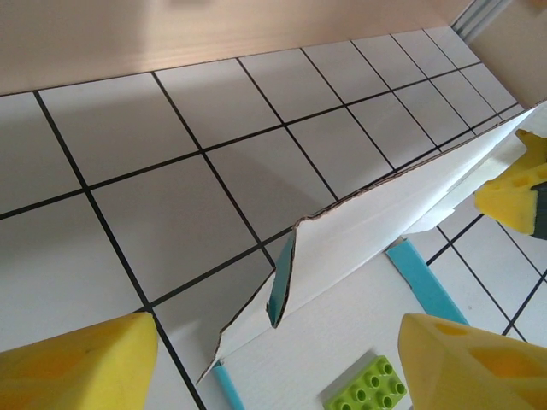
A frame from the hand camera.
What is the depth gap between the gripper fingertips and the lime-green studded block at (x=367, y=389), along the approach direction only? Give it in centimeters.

9.6 cm.

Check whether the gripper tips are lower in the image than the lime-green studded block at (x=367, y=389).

No.

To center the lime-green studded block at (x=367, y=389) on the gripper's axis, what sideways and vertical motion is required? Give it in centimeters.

Right 7.0 cm, down 16.2 cm.

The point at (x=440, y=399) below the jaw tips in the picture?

Yes.

